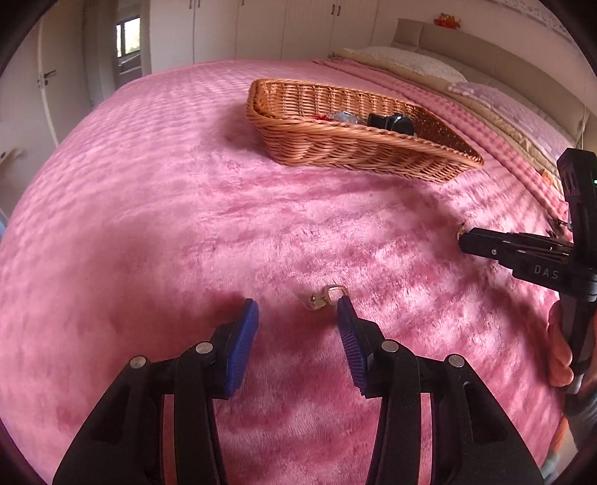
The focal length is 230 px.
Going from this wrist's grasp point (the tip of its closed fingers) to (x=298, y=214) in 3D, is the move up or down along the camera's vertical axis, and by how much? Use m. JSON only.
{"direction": "up", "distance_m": 0.060}

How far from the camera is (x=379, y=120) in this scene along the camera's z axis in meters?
0.240

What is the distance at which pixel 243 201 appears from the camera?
0.177m

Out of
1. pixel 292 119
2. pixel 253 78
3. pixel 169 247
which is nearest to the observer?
pixel 169 247

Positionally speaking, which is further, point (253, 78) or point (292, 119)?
point (253, 78)

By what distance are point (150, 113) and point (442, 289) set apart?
50.6 cm

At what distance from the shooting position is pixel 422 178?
0.245m

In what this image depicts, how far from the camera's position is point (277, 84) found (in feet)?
0.879

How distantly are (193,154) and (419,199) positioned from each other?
24.8cm

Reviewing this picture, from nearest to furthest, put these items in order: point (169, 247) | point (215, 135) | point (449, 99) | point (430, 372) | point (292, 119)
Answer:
1. point (430, 372)
2. point (169, 247)
3. point (292, 119)
4. point (215, 135)
5. point (449, 99)

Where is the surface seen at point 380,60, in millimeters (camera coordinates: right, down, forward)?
(457, -1043, 909)

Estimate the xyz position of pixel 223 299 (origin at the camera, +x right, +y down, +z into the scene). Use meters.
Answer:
(-0.042, 0.030, 0.123)

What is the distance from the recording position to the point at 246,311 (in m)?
0.104

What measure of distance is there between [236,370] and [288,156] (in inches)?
7.31

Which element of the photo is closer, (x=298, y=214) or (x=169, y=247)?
(x=169, y=247)

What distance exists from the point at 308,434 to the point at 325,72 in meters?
1.051

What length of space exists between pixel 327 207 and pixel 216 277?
0.103 meters

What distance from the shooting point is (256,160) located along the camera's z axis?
217 mm

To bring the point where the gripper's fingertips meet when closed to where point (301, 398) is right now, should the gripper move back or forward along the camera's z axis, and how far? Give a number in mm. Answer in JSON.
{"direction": "back", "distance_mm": 37}

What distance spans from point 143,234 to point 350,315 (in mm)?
151

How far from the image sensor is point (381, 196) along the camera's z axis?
0.204m

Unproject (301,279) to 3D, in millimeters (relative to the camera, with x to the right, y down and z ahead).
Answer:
(2, 20, 139)

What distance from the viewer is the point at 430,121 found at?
0.285 metres

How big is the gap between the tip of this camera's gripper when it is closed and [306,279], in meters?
0.018

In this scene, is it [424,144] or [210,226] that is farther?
[424,144]

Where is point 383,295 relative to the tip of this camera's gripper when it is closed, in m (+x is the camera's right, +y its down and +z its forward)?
(0.054, -0.004, 0.006)

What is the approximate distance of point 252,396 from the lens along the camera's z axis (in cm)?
9.2
